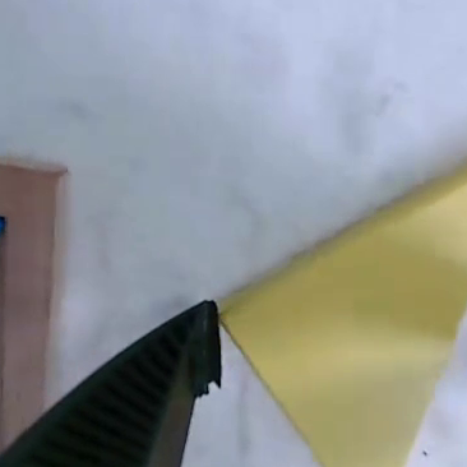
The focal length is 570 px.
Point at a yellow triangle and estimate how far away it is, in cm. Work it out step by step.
Pixel: (379, 322)
Opposite edges: (273, 270), (453, 340)
Size in the image = √((453 - 273)² + (340 - 270)²) = 193 px
Real size ≈ 4.3 cm
Depth = focal length · real size / size in the image = 570 · 4.3 / 193 = 12.7 cm
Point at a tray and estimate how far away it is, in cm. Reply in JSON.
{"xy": [28, 283], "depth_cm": 12.2}
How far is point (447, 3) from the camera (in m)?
0.111
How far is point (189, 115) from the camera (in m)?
0.118
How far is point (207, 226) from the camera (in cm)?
12.4
